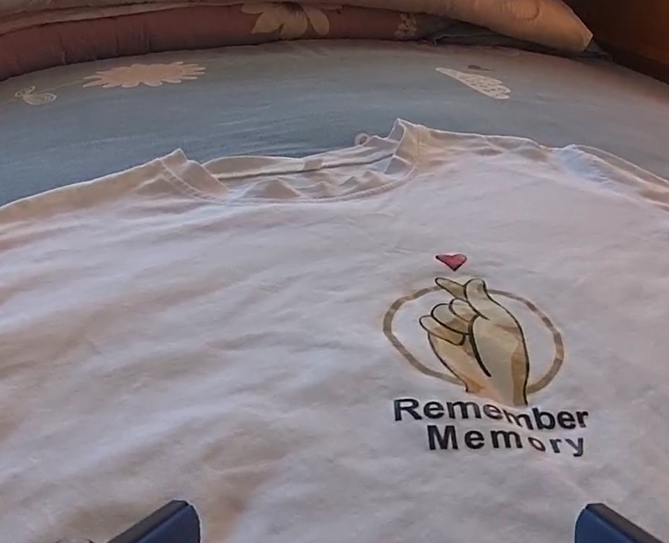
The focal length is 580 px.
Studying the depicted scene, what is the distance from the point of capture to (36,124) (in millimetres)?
492

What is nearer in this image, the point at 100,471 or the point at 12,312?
the point at 100,471

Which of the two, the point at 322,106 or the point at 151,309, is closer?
the point at 151,309

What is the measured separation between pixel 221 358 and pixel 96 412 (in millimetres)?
54

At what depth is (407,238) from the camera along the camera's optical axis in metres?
0.308

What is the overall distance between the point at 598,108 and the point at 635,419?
564 mm

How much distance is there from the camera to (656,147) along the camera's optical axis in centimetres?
54.4

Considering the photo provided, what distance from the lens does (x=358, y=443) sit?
0.186 metres

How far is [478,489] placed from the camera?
169mm

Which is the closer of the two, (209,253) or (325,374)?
(325,374)

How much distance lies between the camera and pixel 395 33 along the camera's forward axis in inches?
36.90

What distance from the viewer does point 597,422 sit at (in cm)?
19.7

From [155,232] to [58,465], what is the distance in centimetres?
16.0

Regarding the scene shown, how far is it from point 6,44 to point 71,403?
2.471 ft

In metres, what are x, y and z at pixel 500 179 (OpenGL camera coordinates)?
(0.113, 0.066, -0.386)

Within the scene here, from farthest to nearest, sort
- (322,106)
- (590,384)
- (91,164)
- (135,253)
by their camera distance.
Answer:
(322,106), (91,164), (135,253), (590,384)

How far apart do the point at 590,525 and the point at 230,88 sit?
1.840 ft

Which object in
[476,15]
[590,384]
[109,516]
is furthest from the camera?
[476,15]

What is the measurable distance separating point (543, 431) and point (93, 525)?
15.6 centimetres

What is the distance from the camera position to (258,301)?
0.842 feet

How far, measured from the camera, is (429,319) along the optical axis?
248mm

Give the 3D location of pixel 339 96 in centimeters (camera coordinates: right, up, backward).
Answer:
(0.2, 17.4, -55.7)

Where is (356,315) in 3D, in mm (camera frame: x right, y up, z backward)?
(9, -19, -249)
